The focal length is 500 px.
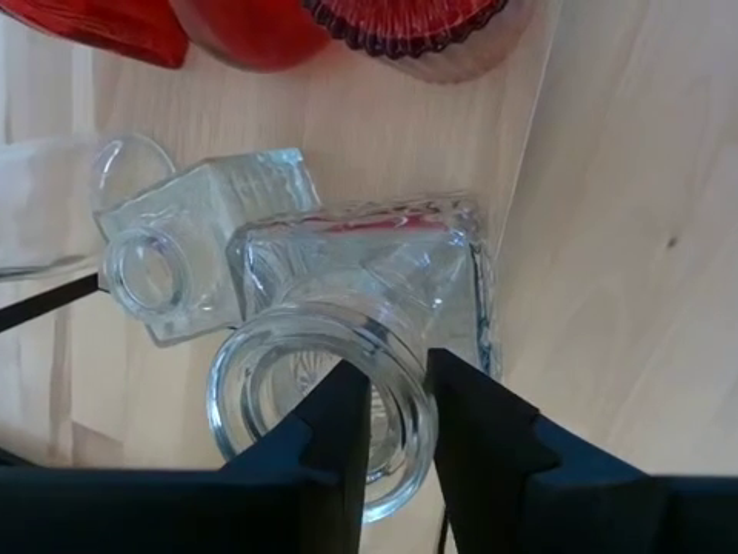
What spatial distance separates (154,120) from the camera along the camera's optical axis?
271 millimetres

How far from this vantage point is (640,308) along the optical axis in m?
0.236

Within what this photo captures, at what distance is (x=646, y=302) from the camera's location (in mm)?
235

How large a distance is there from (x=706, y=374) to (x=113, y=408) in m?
0.362

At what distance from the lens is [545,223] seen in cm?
23.5

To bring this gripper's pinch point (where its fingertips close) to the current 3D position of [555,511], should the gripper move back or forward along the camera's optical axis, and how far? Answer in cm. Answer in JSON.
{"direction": "back", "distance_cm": 5.7}

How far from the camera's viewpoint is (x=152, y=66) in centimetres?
26.2

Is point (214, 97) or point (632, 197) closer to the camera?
point (632, 197)

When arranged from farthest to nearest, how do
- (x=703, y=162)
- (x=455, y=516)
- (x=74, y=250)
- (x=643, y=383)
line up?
(x=74, y=250) > (x=643, y=383) > (x=703, y=162) > (x=455, y=516)

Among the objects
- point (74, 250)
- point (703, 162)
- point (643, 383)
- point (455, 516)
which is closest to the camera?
point (455, 516)

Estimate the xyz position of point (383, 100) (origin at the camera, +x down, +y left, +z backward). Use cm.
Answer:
(-8.2, -0.6, -23.4)

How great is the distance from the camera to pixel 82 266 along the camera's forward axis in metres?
0.314

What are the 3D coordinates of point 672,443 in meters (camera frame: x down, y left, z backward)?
(0.083, -0.151, -0.252)

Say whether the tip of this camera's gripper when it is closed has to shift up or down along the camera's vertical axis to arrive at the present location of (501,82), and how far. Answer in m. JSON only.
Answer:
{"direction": "up", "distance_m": 0.105}

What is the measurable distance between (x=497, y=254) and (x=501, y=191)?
0.102 ft

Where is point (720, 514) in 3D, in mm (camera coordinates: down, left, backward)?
(17, -25, -36)

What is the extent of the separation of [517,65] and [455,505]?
0.191 m

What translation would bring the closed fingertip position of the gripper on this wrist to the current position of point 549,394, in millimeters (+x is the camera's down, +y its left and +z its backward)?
(41, -87, -150)

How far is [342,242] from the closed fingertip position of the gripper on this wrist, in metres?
0.034

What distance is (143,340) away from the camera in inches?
12.61

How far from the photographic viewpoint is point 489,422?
0.072 m

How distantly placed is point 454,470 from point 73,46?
306 millimetres

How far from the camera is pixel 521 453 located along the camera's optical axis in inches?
2.49

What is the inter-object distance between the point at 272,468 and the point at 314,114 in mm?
214

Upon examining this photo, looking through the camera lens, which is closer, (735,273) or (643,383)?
(735,273)

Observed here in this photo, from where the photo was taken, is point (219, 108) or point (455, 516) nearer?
point (455, 516)

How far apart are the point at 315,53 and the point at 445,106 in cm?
6.3
